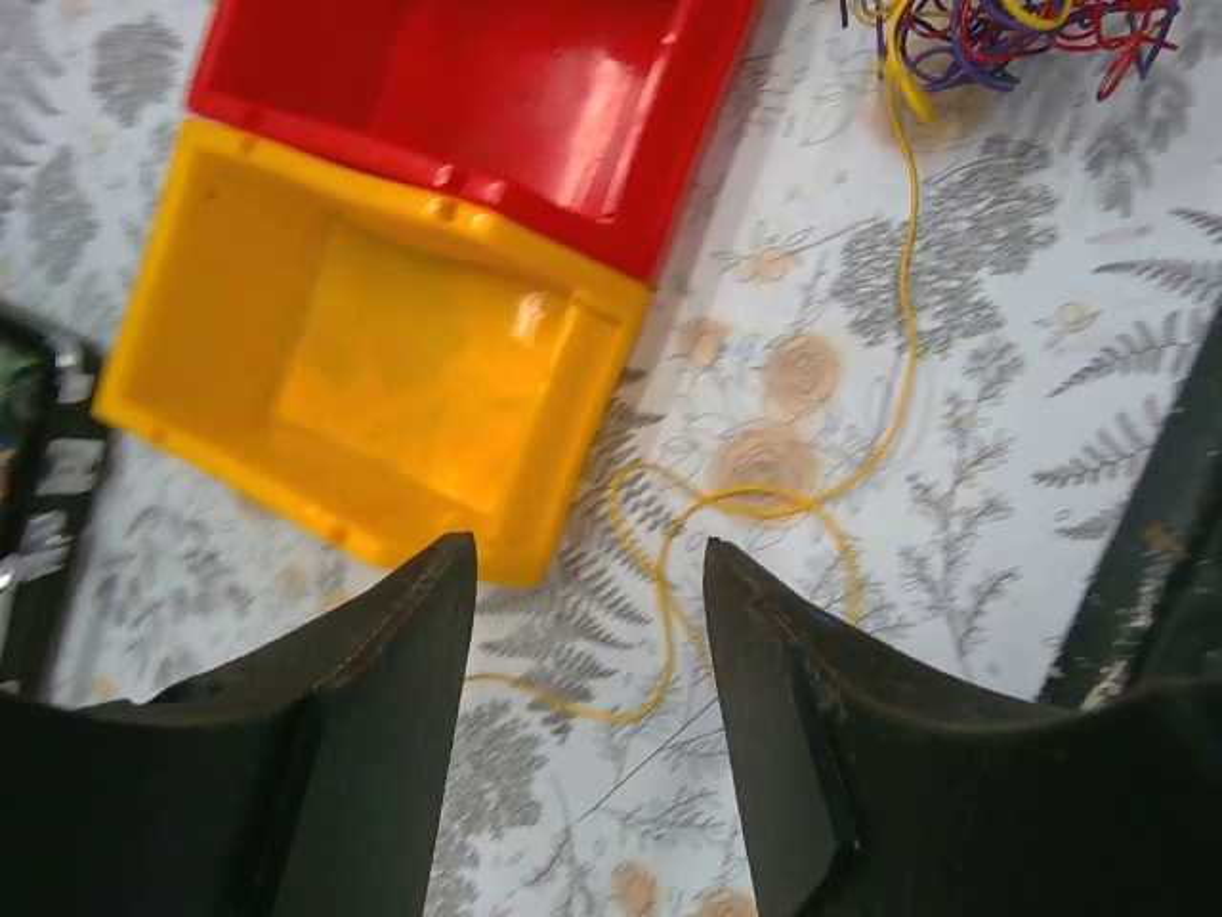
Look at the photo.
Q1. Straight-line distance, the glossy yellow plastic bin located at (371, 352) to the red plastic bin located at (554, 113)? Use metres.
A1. Approx. 0.130 m.

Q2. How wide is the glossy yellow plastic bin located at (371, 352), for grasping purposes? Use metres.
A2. Approx. 0.118 m.

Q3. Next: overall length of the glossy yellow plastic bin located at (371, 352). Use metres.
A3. Approx. 0.181 m.

